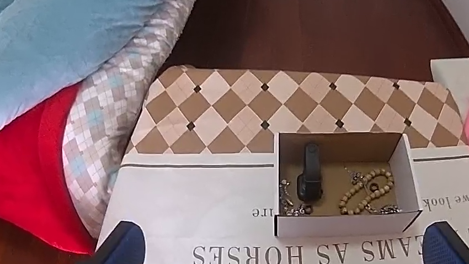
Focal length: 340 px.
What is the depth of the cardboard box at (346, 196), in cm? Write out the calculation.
Actual size ≈ 14.1 cm
Opposite edges: (346, 132), (347, 236)
Size in pixels = √((347 - 346)² + (236 - 132)²) = 104 px
Depth = focal length · actual size / size in pixels = 340 · 14.1 / 104 = 46.1 cm
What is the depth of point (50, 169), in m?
0.470
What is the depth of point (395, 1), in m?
1.669
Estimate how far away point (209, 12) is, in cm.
153.7
